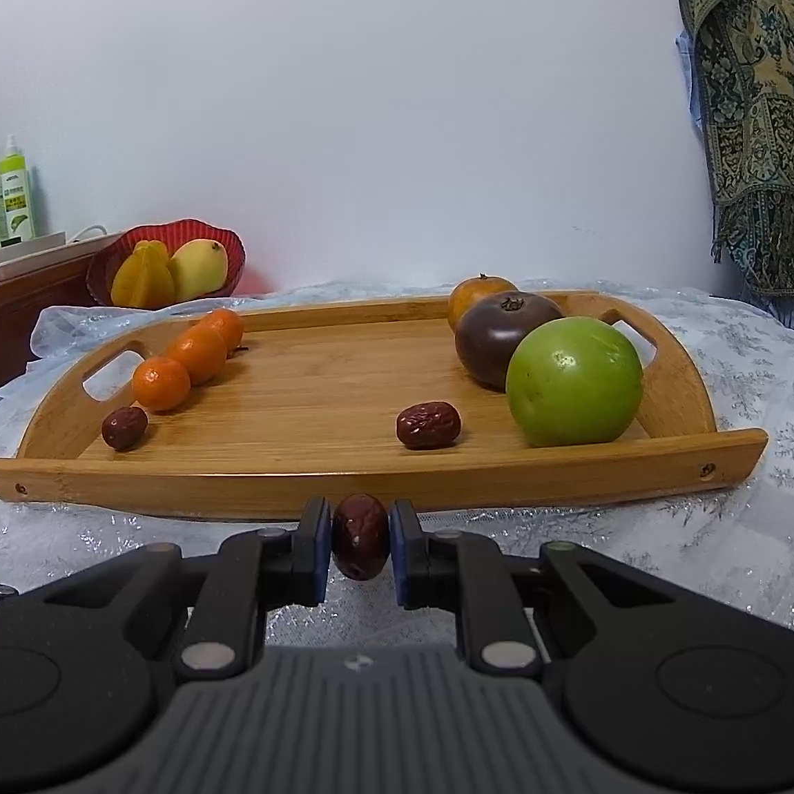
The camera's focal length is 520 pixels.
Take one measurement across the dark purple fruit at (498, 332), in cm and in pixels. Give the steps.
Actual span ≈ 5.7 cm
Edges: (467, 371), (530, 293)
Span in pixels = √((530 − 467)² + (371 − 293)²) = 100 px
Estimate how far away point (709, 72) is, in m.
0.513
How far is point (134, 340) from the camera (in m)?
0.363
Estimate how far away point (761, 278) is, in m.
0.492
